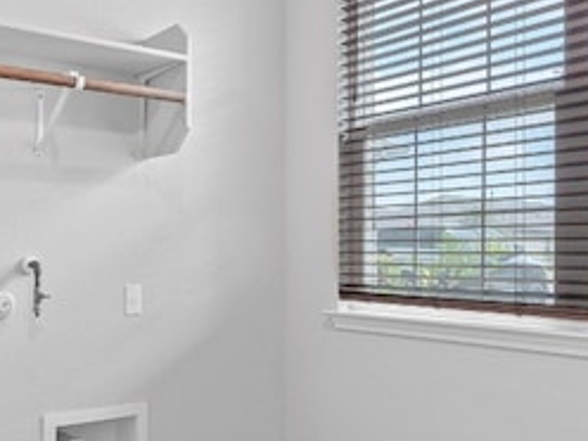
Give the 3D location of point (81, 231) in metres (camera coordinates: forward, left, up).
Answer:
(2.46, 0.74, -0.04)

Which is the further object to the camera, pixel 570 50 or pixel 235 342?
pixel 235 342

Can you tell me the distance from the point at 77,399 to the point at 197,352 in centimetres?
55

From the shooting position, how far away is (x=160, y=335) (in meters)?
2.69

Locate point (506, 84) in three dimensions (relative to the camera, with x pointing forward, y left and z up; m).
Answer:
(2.53, -0.65, 0.42)

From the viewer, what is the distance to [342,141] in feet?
9.79

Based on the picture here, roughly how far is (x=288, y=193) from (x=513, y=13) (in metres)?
1.09

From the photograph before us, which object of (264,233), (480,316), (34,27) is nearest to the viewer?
(34,27)

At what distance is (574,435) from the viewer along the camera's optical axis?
227 centimetres

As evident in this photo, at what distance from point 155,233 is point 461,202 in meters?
1.07

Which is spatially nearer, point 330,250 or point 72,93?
point 72,93

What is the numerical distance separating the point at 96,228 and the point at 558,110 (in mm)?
1513

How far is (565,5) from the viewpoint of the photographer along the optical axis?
2411mm

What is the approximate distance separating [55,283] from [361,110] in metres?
1.35

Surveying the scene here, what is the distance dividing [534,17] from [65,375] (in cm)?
189

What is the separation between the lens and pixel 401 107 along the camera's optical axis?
9.23ft

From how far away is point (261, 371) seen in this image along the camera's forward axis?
3041 millimetres

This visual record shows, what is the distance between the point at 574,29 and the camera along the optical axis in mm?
2388

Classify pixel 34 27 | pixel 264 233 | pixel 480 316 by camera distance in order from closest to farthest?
pixel 34 27, pixel 480 316, pixel 264 233

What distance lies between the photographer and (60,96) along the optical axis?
7.59ft

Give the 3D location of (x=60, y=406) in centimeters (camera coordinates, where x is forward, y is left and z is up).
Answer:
(238, 81, -64)

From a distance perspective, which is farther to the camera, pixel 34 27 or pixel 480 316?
pixel 480 316

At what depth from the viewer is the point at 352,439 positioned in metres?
2.86
